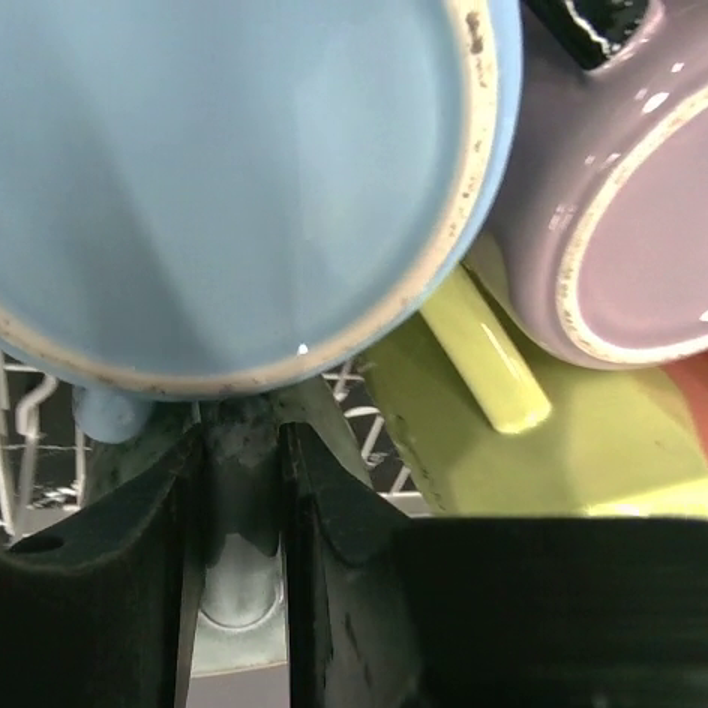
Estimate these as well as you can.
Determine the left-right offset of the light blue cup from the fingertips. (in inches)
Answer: Left: 0.3 inches
